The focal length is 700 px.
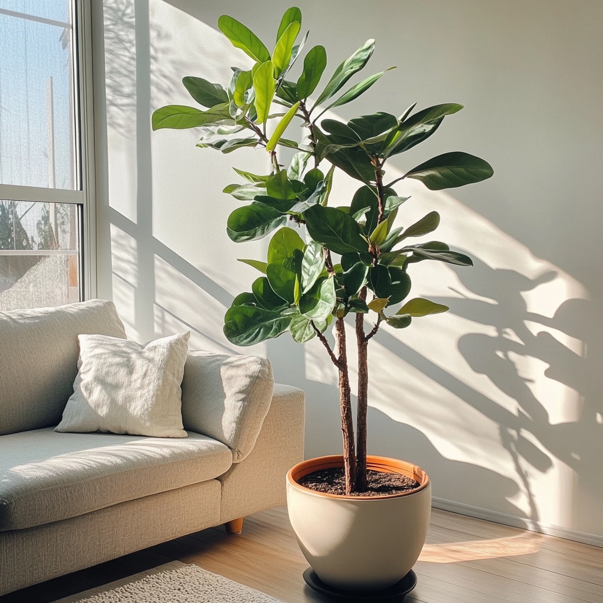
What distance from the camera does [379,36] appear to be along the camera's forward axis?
116 inches

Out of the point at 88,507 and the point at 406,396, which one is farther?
the point at 406,396

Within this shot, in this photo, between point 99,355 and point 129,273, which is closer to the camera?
point 99,355

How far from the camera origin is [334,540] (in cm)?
200

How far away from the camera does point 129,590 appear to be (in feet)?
6.93

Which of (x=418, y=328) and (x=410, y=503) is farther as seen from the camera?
(x=418, y=328)

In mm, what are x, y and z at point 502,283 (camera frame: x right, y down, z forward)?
(772, -69, 2697)

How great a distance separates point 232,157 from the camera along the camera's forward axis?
3463mm

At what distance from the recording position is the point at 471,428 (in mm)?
2795

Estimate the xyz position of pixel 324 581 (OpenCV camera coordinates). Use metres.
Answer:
(0.07, 0.84, 2.11)

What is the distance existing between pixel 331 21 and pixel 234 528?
2167mm

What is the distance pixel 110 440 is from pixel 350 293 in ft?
3.48

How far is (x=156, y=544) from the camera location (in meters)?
2.45

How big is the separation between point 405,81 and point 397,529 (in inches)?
71.0

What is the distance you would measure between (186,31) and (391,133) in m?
2.06

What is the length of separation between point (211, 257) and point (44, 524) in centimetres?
181

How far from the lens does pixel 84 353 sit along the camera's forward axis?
2.74 m

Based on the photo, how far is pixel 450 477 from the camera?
113 inches

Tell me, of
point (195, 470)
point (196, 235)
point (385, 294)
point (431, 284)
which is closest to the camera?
point (385, 294)

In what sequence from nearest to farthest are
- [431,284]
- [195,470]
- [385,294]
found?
[385,294] < [195,470] < [431,284]

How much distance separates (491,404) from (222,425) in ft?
3.46

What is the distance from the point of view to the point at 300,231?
3.24 meters

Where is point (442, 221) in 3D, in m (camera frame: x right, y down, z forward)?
(0.57, -0.32, 2.84)
